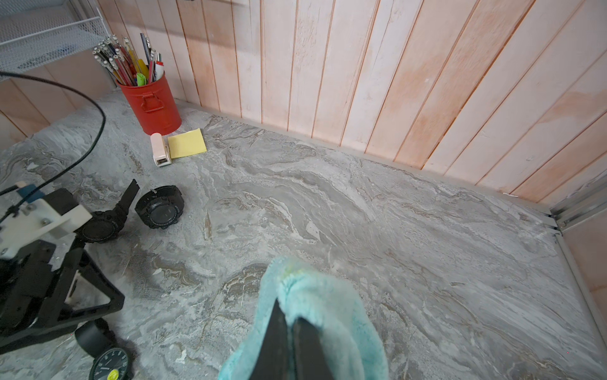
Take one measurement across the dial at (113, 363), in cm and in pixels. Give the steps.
Actual size ≈ 4.1 cm
Opposite edges: (93, 363), (130, 363)
Size in pixels = 130 - 93 = 37 px
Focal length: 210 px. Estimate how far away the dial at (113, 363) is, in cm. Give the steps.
Distance from the camera = focal length · actual size / size in pixels = 210 · 4.1 / 37 = 23.3 cm
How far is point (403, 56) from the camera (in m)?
0.390
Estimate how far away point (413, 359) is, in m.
0.274
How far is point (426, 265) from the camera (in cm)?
35.1
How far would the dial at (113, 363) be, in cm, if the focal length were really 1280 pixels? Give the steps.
Distance from the camera = focal length · actual size / size in pixels = 1280 · 4.1 / 37 = 141.8 cm
